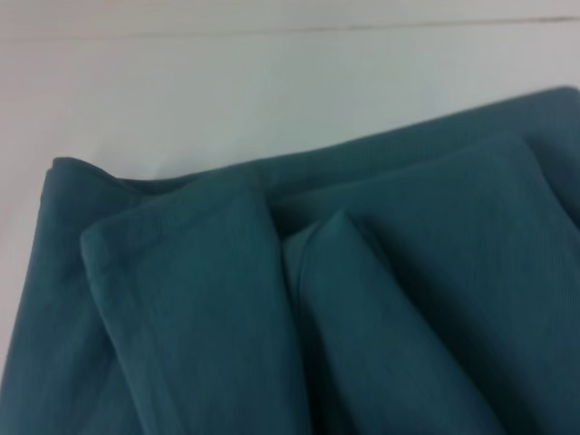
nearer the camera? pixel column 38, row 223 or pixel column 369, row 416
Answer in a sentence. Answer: In the depth comparison of pixel column 38, row 223 and pixel column 369, row 416, the closer one is pixel column 369, row 416.
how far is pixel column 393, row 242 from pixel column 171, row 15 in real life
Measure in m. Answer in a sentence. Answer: Measured point to point, pixel column 171, row 15 and pixel column 393, row 242 are 0.285 m apart.
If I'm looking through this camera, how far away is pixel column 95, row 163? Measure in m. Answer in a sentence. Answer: The z-distance from the camera to pixel column 95, row 163 is 0.377 m.
